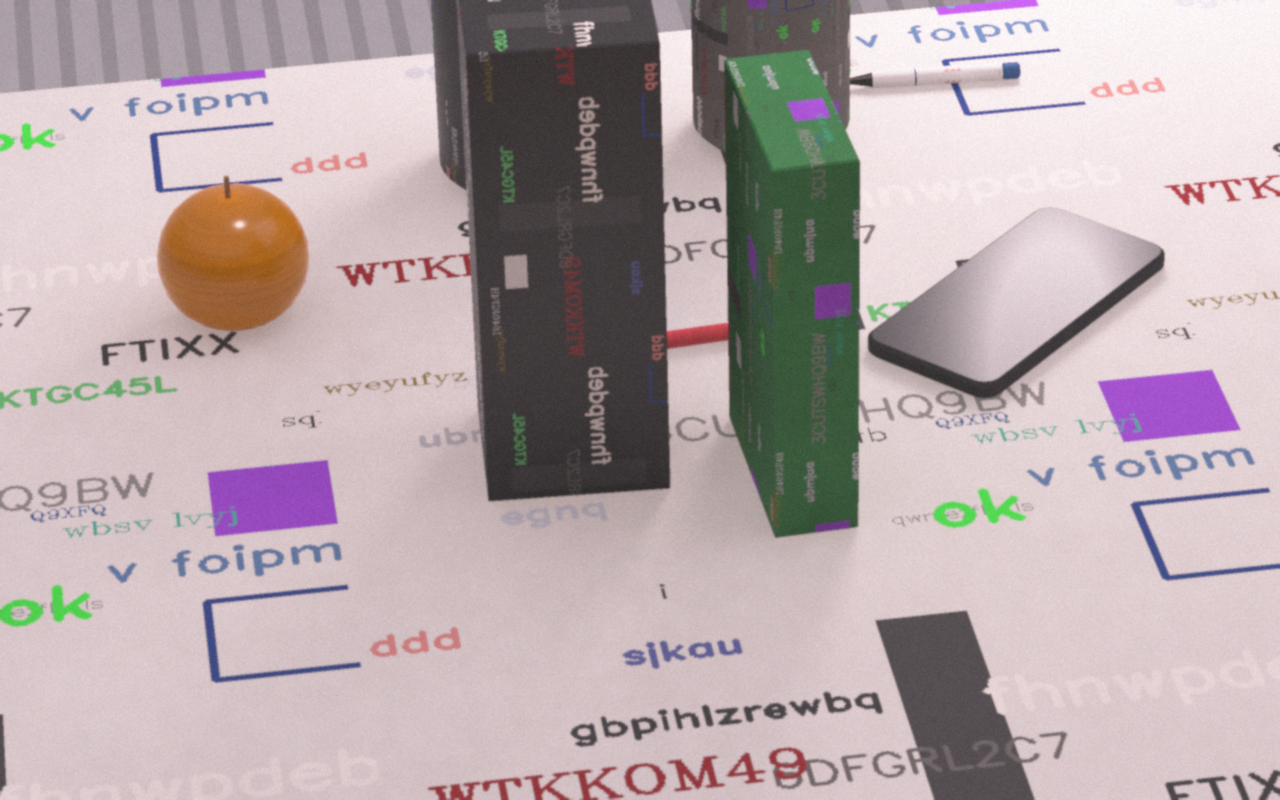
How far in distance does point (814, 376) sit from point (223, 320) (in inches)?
11.58

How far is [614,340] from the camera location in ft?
5.817

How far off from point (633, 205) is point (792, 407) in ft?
0.335

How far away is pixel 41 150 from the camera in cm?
206.0

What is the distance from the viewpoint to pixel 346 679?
1.712 m

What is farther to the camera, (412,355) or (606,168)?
(412,355)

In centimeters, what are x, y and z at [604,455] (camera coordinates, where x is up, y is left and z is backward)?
(-2.3, 1.4, -180.3)

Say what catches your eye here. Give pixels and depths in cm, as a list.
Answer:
- phone (1016,302): 191.4 cm
- pen (938,75): 208.8 cm

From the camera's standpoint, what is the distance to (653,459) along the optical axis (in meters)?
1.806

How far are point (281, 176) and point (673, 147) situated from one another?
18.2cm

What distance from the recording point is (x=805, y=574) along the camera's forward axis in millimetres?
1764

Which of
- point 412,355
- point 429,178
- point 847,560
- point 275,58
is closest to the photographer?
point 847,560

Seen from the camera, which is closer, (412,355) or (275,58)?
(412,355)

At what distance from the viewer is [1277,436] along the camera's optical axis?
183.8 centimetres

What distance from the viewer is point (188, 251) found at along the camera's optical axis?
6.201 feet

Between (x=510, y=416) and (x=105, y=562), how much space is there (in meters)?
0.174

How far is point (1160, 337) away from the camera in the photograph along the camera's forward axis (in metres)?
1.903

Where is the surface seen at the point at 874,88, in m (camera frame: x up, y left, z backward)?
(0.147, -0.111, -2.091)
